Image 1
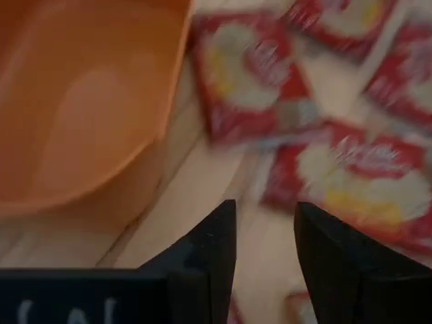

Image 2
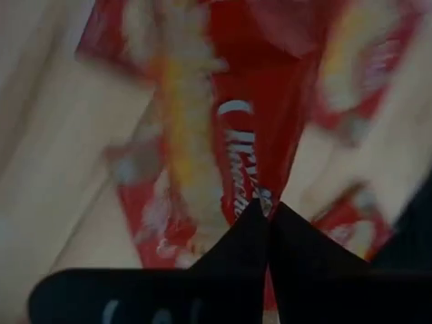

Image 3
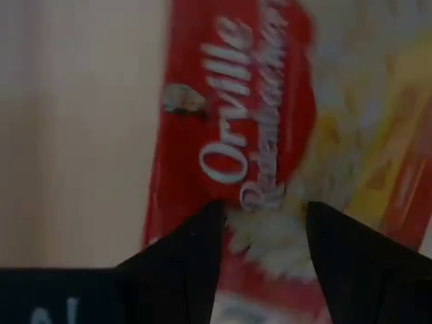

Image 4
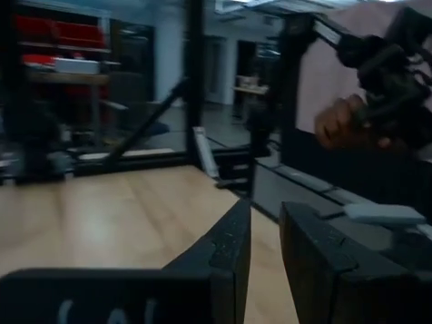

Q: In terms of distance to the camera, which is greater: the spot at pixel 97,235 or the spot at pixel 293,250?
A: spot at pixel 97,235
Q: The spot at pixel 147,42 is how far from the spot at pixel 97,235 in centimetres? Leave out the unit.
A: 420.3
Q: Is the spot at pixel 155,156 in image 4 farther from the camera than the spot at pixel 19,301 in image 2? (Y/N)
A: Y
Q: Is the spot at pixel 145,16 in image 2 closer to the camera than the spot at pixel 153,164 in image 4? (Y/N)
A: Y
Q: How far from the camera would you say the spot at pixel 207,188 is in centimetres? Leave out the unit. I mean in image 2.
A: 27.3
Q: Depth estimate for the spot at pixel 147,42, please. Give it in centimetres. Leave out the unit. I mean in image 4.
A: 420.4
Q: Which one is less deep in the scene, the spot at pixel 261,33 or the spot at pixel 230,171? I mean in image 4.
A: spot at pixel 230,171
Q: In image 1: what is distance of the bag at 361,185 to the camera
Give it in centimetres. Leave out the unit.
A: 24.4
